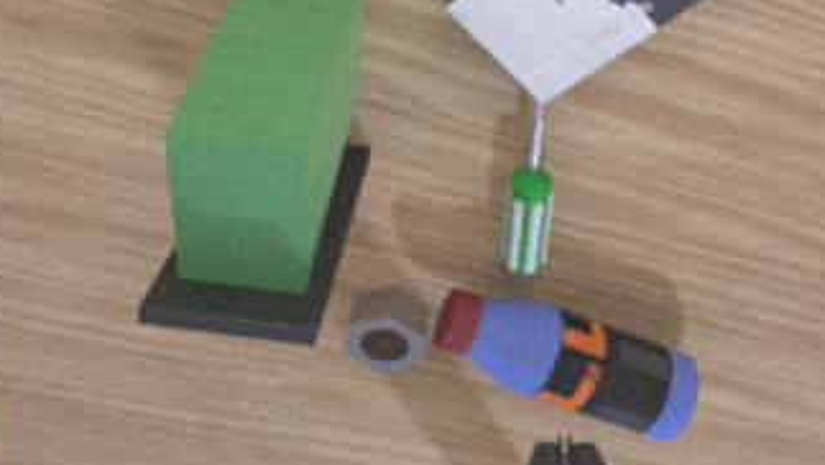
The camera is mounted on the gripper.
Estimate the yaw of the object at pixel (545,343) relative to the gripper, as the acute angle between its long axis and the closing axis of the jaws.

25°

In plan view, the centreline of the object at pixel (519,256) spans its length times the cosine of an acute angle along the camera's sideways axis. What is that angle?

90°

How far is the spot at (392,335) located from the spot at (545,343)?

9 centimetres

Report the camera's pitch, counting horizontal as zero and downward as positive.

46°

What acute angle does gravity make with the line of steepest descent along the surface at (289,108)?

0°

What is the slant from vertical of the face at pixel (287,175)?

90°

